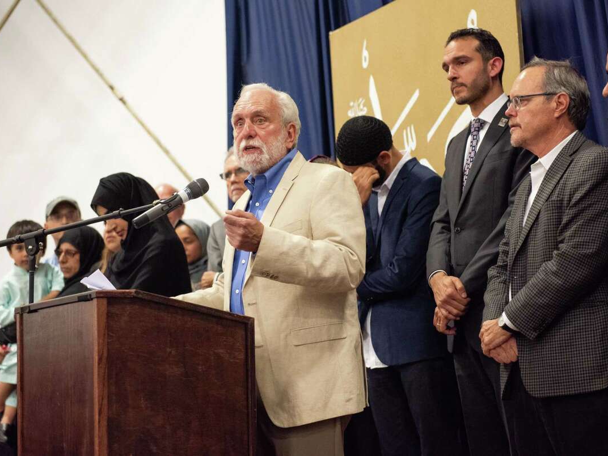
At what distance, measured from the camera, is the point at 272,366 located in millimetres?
2363

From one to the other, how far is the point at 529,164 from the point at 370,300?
0.92m

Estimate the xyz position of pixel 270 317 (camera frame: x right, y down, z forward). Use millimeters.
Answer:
(-103, 277, 2394)

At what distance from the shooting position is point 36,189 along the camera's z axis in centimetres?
740

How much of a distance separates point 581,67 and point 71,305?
2.52 metres

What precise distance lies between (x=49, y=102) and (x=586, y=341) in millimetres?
6256

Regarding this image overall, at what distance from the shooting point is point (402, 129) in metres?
4.07

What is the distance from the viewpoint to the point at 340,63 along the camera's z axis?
4.62 metres

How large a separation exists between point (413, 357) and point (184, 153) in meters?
3.99

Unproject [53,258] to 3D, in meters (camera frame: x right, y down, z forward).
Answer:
(-1.95, 0.24, 6.04)

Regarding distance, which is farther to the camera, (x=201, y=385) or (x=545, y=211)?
(x=545, y=211)

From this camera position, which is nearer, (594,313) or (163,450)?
(163,450)

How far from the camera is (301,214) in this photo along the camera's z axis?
248 centimetres

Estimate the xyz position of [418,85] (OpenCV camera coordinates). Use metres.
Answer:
(0.59, -0.74, 3.99)

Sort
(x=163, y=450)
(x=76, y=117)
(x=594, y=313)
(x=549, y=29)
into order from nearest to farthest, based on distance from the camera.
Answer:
(x=163, y=450), (x=594, y=313), (x=549, y=29), (x=76, y=117)

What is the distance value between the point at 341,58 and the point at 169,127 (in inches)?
102

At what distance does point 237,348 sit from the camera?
86.5 inches

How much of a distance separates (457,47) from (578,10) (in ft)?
2.08

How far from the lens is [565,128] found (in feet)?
8.54

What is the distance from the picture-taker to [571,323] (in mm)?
2309

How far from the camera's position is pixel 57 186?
288 inches

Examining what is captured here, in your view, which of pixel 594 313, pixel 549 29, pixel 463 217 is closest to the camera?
pixel 594 313

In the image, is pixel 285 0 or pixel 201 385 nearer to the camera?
pixel 201 385
